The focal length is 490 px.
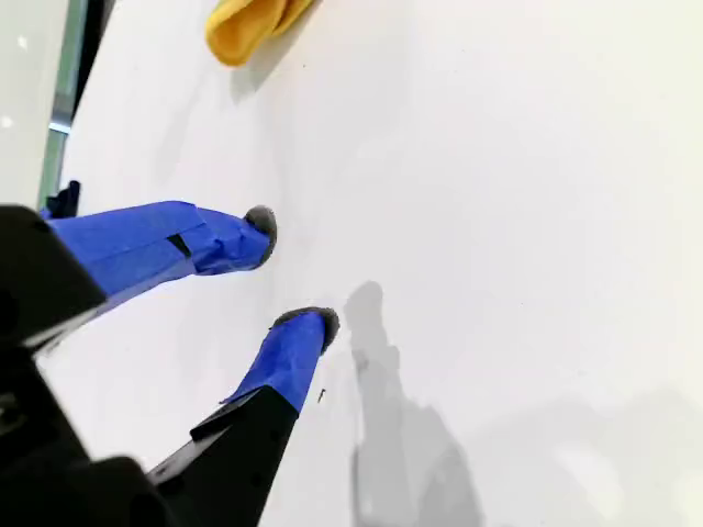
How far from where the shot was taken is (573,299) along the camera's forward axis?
0.13 metres

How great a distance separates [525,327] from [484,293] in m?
0.02

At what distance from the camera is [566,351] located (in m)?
0.13

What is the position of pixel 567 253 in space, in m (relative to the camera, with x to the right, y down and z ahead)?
(0.055, -0.003, 0.130)

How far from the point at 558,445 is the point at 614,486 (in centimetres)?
1.5

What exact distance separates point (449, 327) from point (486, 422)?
0.03m

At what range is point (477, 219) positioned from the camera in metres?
0.15

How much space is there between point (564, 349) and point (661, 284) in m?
0.03

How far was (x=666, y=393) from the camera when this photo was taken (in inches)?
4.38

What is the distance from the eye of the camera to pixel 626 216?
4.77 inches

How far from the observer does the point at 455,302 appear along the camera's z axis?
6.05 inches

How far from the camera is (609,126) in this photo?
126 millimetres

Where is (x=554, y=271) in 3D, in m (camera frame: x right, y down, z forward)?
(0.053, 0.002, 0.132)

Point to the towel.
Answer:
(250, 23)

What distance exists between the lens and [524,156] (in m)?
0.14
